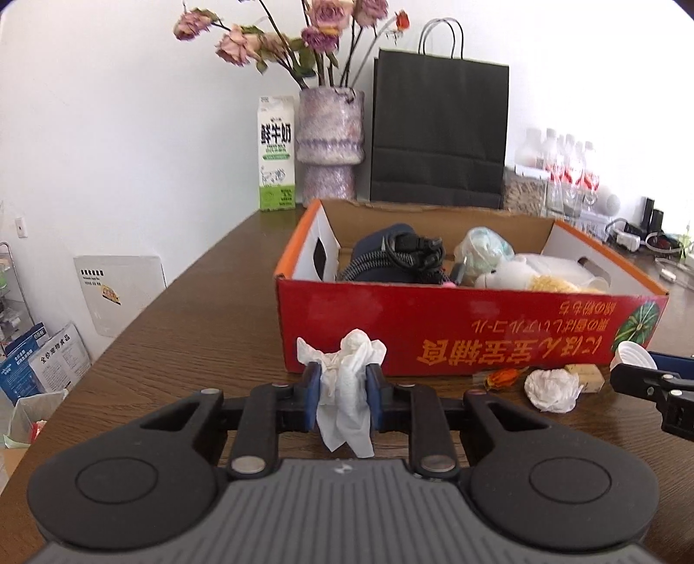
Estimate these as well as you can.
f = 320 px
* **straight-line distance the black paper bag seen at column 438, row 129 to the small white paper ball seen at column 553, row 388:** 0.506 m
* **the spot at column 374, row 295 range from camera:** 0.179 m
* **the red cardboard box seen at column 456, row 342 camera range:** 0.194 m
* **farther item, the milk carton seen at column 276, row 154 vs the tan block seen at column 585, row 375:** The milk carton
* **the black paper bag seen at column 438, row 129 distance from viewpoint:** 0.528 m
